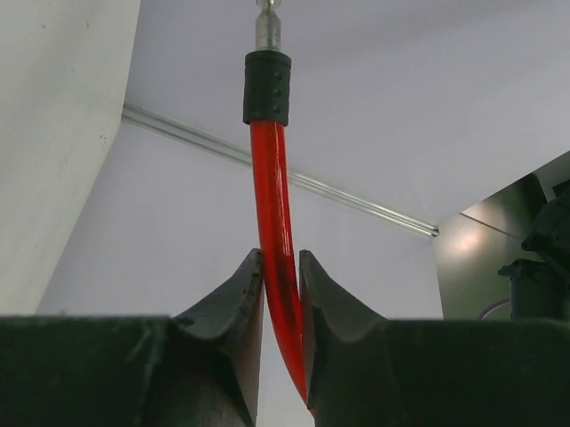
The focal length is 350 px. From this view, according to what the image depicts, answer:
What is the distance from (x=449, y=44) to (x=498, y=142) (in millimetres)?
294

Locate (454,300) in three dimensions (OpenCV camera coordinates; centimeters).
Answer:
(55.0, 27.5, 112.5)

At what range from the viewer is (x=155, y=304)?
2.028 feet

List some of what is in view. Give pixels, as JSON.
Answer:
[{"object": "red cable lock", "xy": [270, 178]}]

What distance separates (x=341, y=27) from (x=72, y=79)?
0.439 metres

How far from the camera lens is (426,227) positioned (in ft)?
3.434

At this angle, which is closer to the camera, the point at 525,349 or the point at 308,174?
the point at 525,349

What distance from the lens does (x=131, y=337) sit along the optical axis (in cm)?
3.3

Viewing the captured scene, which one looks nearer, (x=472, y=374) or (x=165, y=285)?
(x=472, y=374)

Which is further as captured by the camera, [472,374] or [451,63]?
[451,63]

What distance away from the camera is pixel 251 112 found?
4.67 inches

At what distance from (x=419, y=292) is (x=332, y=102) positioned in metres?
0.568

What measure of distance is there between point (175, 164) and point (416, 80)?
1.723ft

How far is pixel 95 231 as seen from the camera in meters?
0.624

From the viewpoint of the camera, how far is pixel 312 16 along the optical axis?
57.0 cm

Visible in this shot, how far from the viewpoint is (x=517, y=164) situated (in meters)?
0.819

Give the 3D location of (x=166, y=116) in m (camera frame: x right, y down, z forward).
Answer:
(-0.270, -0.225, 0.776)

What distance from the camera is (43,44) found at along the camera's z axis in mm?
234
